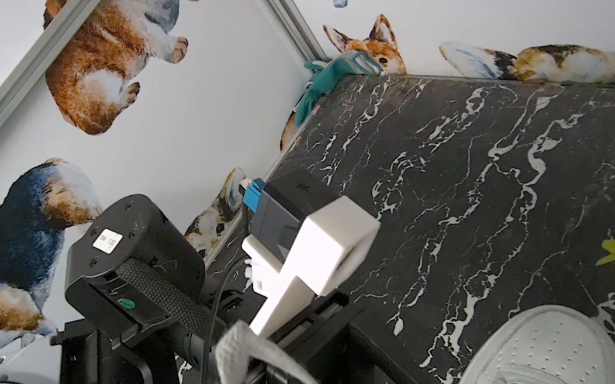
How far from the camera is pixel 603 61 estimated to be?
1.734 ft

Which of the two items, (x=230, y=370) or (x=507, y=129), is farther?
(x=507, y=129)

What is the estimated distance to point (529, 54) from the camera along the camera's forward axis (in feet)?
1.875

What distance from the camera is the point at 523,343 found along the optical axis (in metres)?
0.367

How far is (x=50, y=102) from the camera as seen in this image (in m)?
0.532

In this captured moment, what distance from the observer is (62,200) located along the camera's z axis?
0.574 meters

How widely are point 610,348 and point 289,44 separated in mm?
647

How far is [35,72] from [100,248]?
42.4 cm

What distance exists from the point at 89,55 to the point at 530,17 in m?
0.594

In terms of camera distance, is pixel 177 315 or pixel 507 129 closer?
pixel 177 315

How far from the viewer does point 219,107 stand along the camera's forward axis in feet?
2.390

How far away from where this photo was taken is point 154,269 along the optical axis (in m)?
0.215

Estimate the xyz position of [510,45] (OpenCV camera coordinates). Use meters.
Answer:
(0.254, -0.178, 0.577)

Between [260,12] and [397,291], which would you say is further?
[260,12]

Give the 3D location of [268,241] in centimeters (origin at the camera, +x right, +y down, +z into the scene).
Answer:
(-2.1, 2.3, 19.3)

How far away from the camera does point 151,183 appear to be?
2.194 feet

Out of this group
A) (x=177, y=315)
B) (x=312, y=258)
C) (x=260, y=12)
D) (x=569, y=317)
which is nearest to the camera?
(x=312, y=258)

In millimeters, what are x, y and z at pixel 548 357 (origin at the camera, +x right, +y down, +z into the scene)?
(182, 122, 349)

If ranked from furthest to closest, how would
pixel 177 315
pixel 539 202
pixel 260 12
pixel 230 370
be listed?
pixel 260 12
pixel 539 202
pixel 177 315
pixel 230 370

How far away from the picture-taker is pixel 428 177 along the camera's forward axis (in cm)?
57.1

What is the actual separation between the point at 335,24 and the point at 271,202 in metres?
0.622

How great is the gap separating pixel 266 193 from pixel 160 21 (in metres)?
0.553

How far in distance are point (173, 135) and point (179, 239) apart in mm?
480
